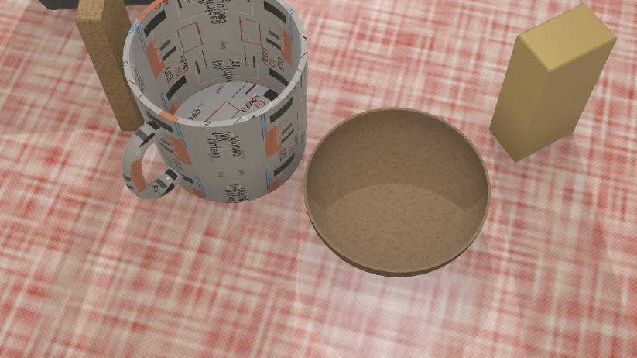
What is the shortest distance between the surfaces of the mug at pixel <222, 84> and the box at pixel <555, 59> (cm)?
10.6 centimeters
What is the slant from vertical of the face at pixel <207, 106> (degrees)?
90°
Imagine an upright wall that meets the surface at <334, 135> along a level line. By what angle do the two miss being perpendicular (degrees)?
80°
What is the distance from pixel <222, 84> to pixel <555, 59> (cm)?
20.4 centimeters
